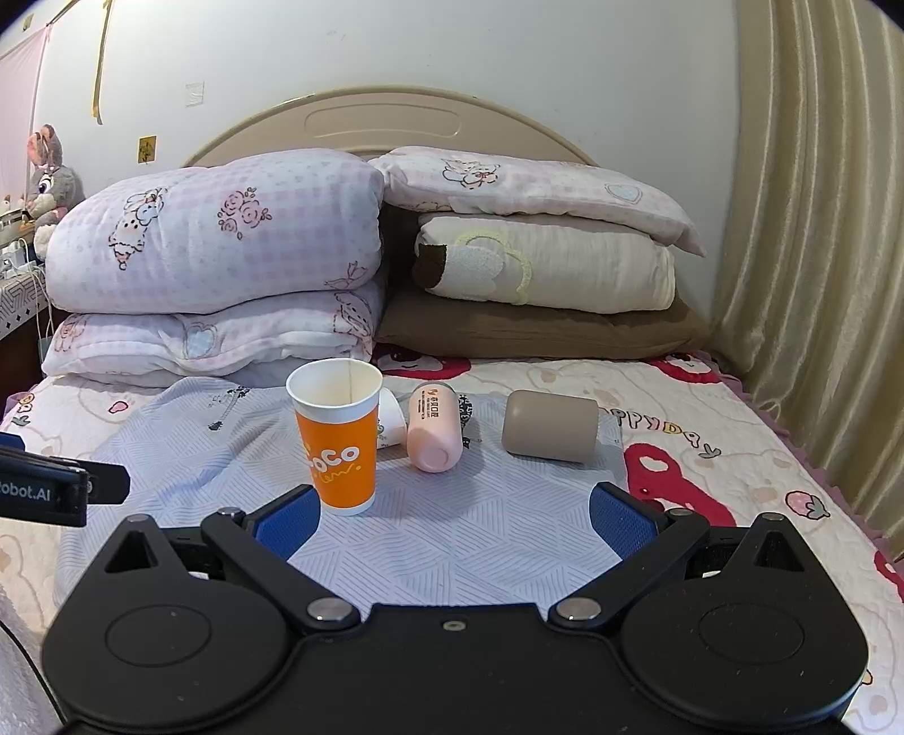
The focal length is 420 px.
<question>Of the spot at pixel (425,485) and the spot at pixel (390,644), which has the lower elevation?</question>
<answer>the spot at pixel (425,485)</answer>
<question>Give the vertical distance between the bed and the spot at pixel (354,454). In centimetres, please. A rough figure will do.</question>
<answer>around 8 centimeters</answer>
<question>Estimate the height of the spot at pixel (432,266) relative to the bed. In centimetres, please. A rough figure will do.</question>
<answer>around 16 centimeters</answer>
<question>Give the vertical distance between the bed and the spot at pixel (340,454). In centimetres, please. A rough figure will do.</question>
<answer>around 8 centimeters</answer>
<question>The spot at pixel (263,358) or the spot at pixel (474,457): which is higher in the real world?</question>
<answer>the spot at pixel (263,358)</answer>
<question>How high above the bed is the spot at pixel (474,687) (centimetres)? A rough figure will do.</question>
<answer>around 25 centimeters</answer>
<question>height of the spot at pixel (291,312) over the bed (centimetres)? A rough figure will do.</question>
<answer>around 11 centimeters</answer>
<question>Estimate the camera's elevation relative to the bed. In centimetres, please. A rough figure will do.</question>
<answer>around 30 centimeters</answer>
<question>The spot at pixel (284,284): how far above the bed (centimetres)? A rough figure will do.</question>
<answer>around 15 centimeters</answer>
